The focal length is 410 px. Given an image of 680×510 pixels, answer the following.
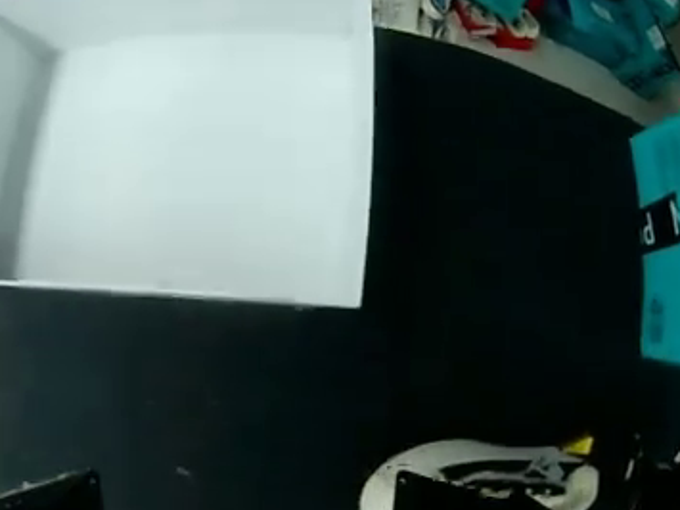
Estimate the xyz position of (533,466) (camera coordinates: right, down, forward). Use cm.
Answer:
(19.5, 18.1, 31.5)

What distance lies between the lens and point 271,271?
1.167ft

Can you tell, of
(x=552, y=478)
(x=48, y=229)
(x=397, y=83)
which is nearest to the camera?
(x=552, y=478)

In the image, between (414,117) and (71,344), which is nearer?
(71,344)

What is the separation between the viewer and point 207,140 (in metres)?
0.36

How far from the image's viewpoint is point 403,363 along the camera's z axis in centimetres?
36.0

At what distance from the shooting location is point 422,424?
0.35 meters

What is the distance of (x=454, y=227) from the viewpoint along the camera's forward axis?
38.5 centimetres

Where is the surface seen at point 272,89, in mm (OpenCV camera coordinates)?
(-58, -168, 380)

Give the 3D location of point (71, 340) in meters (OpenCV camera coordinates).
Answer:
(-0.257, 0.075, 0.323)

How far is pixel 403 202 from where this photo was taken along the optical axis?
1.250 ft

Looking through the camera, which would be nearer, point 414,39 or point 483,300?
point 483,300

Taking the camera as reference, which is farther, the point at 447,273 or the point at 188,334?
the point at 447,273

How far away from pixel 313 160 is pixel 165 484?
1.123 ft

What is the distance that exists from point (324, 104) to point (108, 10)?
0.25 metres

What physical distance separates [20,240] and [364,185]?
35.6cm

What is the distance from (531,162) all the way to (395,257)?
0.20 m

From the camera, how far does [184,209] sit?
354mm

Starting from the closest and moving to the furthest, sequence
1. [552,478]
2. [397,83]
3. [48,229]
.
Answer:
1. [552,478]
2. [48,229]
3. [397,83]

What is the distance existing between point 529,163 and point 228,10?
0.34 metres

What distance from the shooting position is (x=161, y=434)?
0.32m

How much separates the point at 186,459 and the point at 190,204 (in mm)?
241

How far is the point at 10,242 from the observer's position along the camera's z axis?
12.88 inches
